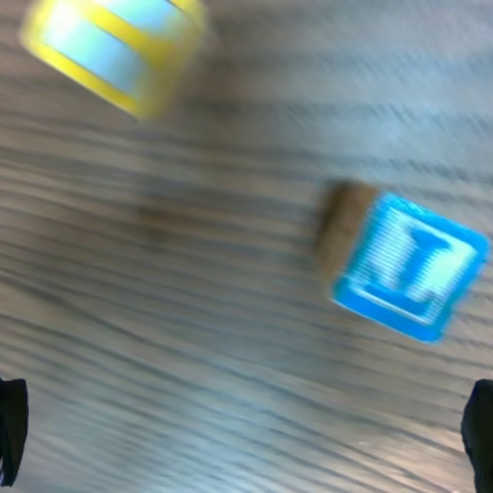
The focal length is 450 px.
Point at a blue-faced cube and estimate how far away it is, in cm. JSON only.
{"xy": [401, 258], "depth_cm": 10.6}
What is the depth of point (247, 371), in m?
0.15
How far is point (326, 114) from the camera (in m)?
0.13
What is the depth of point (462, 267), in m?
0.10
